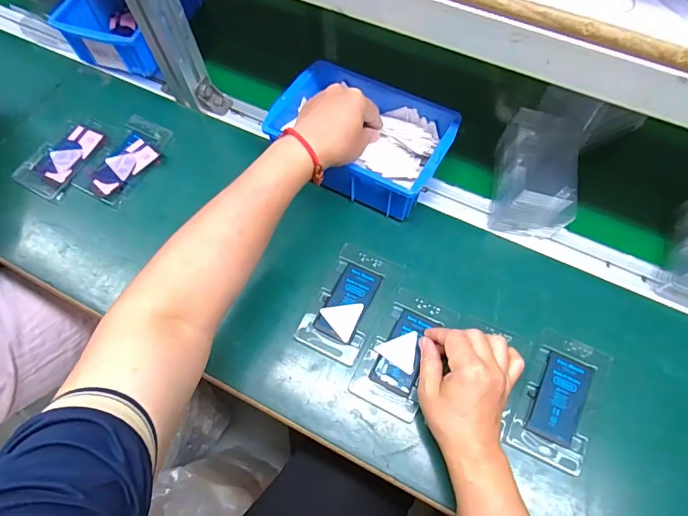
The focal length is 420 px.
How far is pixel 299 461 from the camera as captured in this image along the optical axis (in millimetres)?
514

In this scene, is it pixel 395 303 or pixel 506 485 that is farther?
pixel 395 303

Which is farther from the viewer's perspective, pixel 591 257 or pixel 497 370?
pixel 591 257

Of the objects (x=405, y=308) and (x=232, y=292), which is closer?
(x=232, y=292)

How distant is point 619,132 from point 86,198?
693 mm

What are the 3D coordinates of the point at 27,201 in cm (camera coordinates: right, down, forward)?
(-40.3, -6.9, 54.5)

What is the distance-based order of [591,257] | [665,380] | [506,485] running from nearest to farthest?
1. [506,485]
2. [665,380]
3. [591,257]

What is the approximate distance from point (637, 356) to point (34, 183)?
735 millimetres

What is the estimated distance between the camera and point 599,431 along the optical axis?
0.40m

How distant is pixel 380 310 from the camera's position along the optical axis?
46.4 cm

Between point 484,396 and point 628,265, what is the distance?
0.870 feet

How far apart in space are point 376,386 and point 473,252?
7.67 inches

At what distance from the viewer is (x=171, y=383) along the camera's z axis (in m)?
0.32

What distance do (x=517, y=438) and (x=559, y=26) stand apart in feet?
1.17

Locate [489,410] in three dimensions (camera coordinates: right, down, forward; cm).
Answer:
(12.8, 13.5, 36.5)

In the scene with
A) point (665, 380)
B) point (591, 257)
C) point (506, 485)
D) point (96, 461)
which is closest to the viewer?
point (96, 461)

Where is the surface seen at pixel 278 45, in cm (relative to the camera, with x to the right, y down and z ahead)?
(-12.1, -39.0, 81.9)

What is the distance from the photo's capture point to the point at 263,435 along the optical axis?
117.3 centimetres

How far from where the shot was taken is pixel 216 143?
60.2 centimetres

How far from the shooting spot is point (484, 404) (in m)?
0.36

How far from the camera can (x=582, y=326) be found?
449mm

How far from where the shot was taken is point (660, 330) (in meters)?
0.45

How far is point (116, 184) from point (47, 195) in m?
0.09
